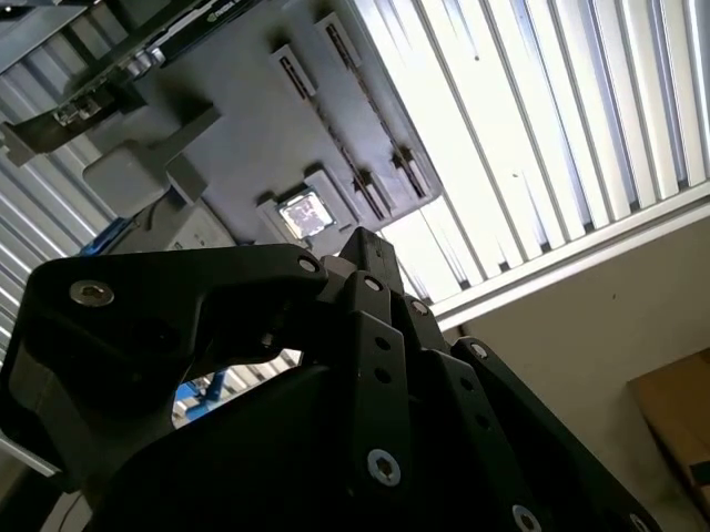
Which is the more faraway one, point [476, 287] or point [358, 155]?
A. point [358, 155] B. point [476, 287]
B. point [476, 287]
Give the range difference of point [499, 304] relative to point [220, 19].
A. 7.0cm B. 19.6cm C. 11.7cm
B. 19.6cm
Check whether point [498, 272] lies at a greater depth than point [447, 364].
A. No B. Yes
B. Yes
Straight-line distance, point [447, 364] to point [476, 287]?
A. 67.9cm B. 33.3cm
B. 33.3cm
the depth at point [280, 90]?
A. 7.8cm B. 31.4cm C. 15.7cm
B. 31.4cm
